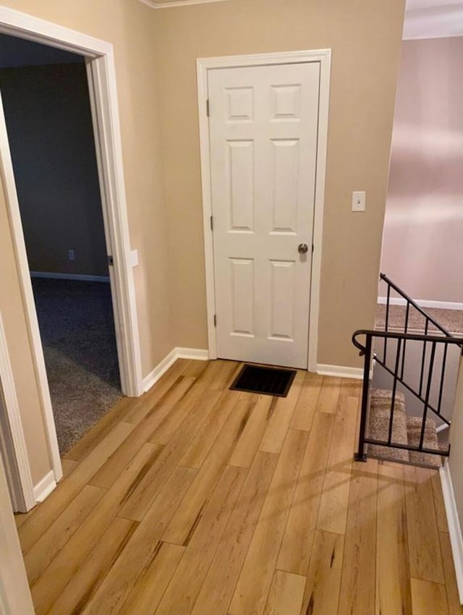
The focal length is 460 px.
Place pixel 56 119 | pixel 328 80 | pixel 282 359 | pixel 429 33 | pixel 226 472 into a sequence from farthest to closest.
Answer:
pixel 56 119 → pixel 429 33 → pixel 282 359 → pixel 328 80 → pixel 226 472

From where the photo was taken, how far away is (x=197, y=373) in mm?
3361

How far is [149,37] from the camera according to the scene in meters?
2.89

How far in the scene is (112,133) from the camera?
8.38 ft

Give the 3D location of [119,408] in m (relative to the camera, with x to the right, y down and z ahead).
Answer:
(-0.72, 0.64, 2.92)

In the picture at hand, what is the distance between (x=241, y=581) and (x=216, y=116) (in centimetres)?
261

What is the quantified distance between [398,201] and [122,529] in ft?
12.9

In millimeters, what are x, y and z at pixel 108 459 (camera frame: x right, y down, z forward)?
(-657, 811, 2439)

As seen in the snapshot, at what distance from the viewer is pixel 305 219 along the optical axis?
3025mm

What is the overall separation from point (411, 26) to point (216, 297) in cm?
279

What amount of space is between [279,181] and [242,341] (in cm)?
120

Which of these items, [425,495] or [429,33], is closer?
[425,495]

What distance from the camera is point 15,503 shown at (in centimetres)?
207

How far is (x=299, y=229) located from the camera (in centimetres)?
306

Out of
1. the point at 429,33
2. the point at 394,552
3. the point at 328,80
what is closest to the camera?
the point at 394,552

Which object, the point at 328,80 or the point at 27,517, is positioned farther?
the point at 328,80

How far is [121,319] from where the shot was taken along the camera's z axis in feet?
9.45

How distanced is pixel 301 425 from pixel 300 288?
955 millimetres

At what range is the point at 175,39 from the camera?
9.58 ft

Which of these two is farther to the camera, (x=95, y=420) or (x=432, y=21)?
(x=432, y=21)

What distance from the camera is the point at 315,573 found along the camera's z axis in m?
1.76

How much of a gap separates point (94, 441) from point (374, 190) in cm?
224

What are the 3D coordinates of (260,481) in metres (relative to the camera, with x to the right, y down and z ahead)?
(0.14, 0.86, 2.26)
